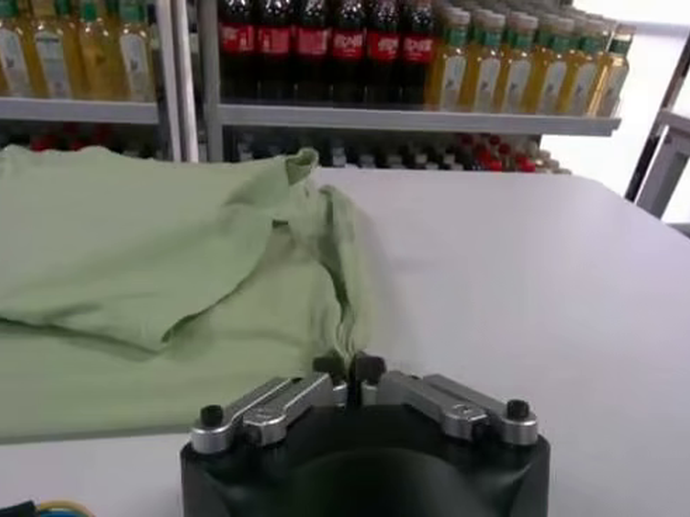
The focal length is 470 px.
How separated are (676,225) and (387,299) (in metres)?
2.352

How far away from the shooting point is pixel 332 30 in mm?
905

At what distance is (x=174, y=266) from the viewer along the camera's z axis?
0.281 m

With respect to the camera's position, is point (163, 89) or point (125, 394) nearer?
point (125, 394)

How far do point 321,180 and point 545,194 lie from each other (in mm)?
214

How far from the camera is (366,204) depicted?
39.1cm

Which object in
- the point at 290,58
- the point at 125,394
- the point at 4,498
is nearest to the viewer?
the point at 4,498

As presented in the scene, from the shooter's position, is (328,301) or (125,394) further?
(328,301)

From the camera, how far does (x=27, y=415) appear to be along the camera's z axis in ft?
0.610

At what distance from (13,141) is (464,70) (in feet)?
3.374

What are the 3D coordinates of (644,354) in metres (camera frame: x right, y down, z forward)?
(0.163, 0.053, 0.254)

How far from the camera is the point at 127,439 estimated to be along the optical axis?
0.181 m

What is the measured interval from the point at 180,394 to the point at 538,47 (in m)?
1.020

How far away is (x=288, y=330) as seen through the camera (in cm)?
25.3

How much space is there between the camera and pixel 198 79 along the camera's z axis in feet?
2.845

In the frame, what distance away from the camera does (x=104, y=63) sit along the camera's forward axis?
0.868 metres

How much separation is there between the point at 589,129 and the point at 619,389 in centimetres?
98.6

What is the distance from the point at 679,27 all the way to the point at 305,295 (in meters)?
1.874

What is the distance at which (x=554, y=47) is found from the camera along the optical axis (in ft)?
3.173

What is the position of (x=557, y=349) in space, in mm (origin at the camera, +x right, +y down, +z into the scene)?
(114, 49, 251)

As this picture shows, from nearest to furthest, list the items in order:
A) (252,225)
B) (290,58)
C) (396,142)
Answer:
(252,225), (290,58), (396,142)

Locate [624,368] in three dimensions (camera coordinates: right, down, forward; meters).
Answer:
(0.146, 0.057, 0.242)

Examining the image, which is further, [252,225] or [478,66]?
[478,66]
